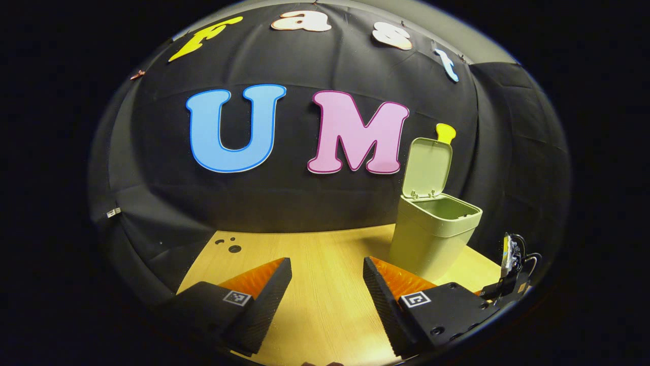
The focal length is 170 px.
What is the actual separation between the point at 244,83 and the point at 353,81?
34.5cm

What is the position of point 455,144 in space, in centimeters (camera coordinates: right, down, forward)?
(64.5, -25.2, 59.1)

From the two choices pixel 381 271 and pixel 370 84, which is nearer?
pixel 381 271

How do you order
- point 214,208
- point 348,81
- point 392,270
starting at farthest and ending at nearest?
point 214,208 → point 348,81 → point 392,270

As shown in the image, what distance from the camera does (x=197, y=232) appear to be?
531mm

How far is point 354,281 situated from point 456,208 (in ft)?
1.339

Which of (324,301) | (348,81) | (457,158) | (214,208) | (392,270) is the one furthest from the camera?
(457,158)

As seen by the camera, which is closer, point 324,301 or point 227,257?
point 324,301

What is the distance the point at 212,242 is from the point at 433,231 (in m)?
0.774

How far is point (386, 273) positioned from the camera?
0.357 feet

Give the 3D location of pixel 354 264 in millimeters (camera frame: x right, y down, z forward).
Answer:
(95, 291, 490)

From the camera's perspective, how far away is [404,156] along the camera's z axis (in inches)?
22.19

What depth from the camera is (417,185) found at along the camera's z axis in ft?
1.435

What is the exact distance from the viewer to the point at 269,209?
0.564m

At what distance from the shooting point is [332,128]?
1.555 feet

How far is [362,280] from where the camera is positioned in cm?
41.5

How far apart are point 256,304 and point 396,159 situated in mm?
615

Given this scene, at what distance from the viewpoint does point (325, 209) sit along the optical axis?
60.8 centimetres

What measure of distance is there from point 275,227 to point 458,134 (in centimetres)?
99.6

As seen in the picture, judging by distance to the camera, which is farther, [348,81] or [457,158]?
[457,158]

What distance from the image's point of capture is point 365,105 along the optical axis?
1.515 ft

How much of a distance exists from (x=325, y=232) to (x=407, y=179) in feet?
1.404

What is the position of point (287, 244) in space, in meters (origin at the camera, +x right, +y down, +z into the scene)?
(-0.152, 0.248, 0.594)
